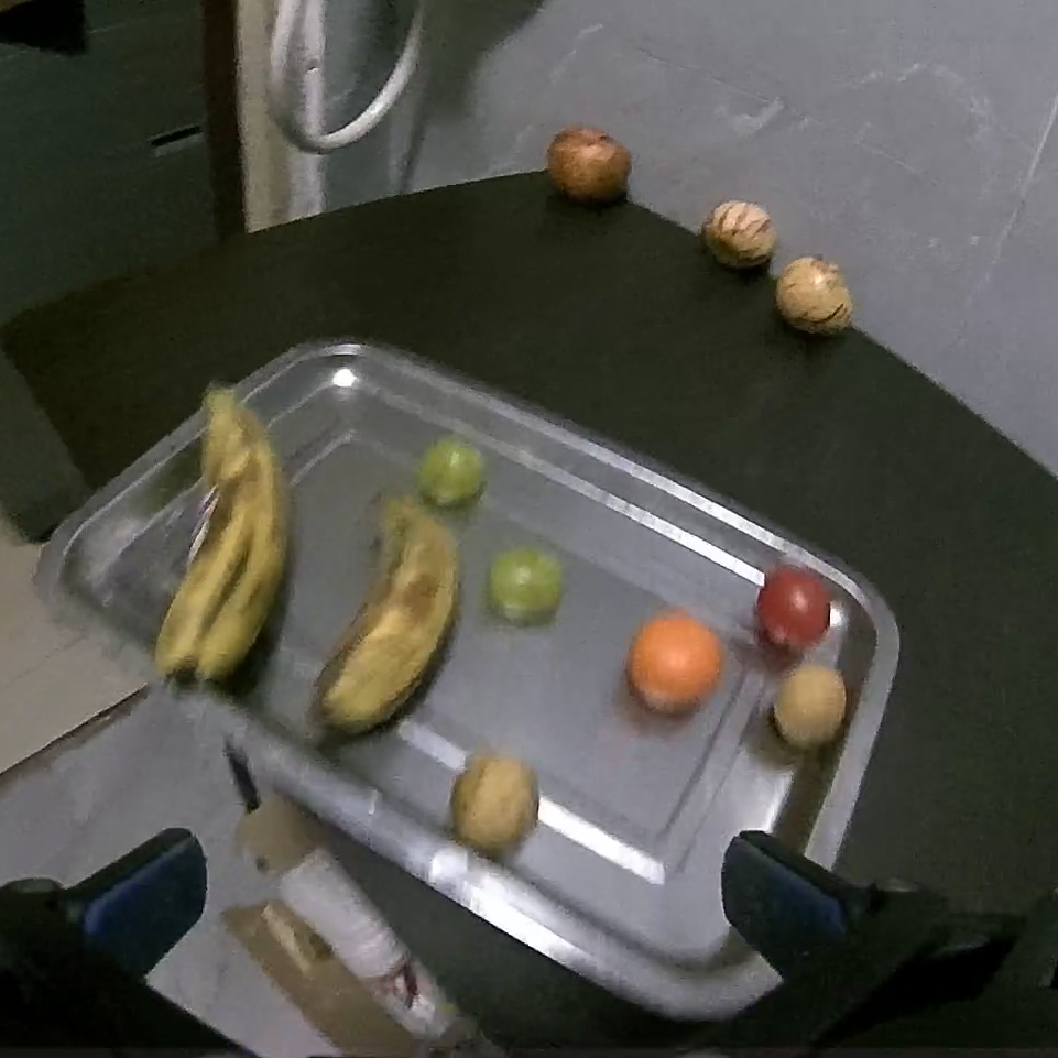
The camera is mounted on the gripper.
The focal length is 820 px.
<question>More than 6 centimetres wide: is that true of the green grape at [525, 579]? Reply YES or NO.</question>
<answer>NO</answer>
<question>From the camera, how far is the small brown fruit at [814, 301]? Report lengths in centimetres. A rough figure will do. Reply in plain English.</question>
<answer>From the viewpoint of this photo, the small brown fruit at [814, 301] is 44 centimetres away.</answer>
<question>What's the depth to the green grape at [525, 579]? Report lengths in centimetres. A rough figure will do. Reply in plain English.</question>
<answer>From the viewpoint of this photo, the green grape at [525, 579] is 29 centimetres away.</answer>
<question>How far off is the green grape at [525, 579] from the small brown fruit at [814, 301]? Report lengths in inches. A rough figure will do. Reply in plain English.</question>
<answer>The distance separating the small brown fruit at [814, 301] and the green grape at [525, 579] is roughly 12 inches.</answer>
